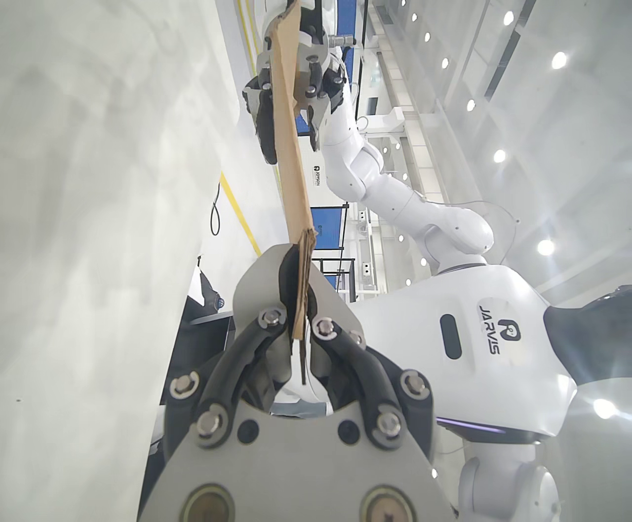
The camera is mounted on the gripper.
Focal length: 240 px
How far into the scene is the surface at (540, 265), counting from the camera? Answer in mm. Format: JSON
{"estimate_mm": 3443}

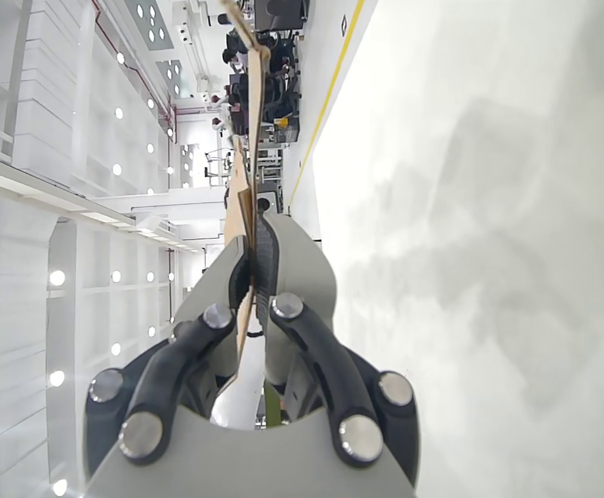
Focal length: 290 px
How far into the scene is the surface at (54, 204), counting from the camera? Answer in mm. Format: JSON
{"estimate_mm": 3865}

